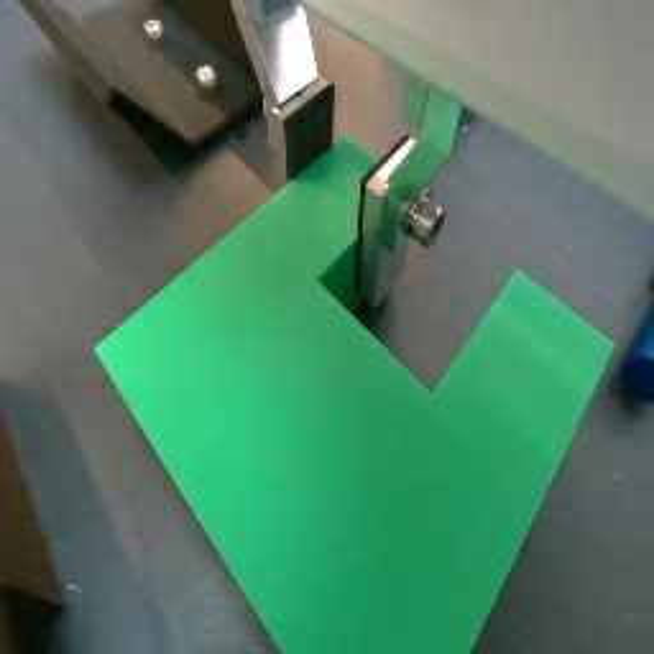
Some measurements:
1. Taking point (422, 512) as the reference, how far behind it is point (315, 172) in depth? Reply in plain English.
It's 5.6 cm farther away.
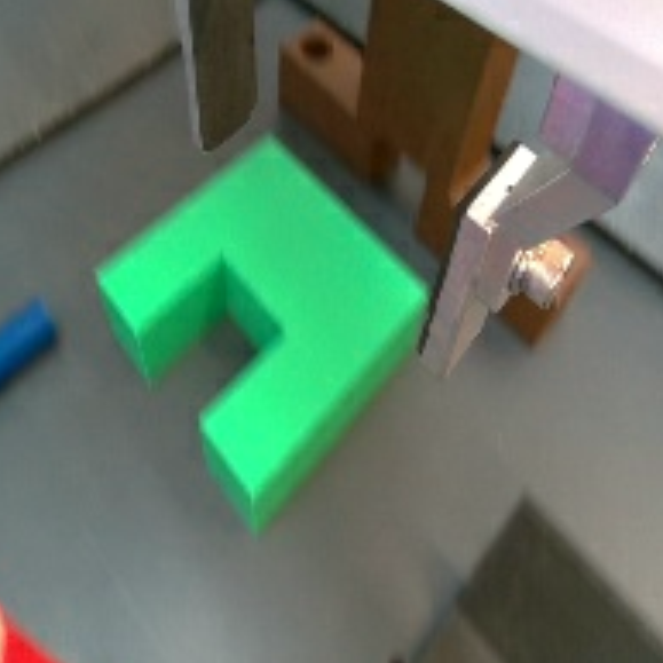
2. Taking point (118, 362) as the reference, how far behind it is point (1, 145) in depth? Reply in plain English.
It's 3.7 cm farther away.
